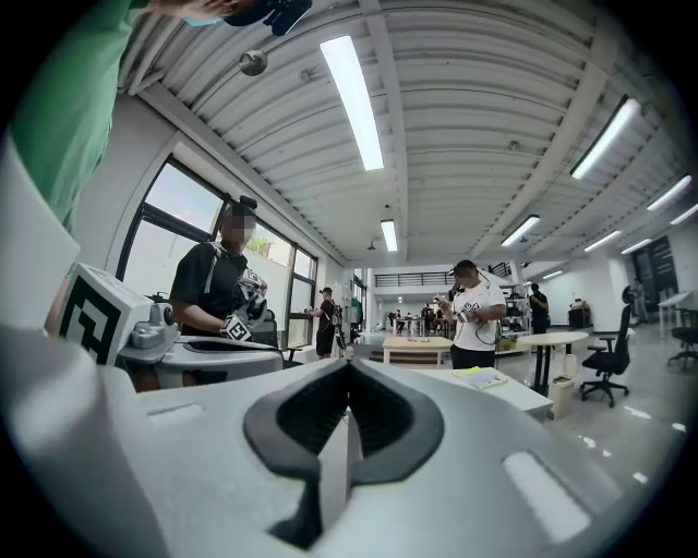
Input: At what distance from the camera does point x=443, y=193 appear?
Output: Roughly 6.8 feet from the viewpoint.
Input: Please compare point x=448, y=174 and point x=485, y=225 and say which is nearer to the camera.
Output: Point x=448, y=174 is closest.
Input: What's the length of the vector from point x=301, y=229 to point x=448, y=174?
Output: Around 8.2 feet.
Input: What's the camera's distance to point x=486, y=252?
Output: It's about 12.3 feet away.
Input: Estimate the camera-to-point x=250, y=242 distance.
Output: I'd estimate 7.4 feet.
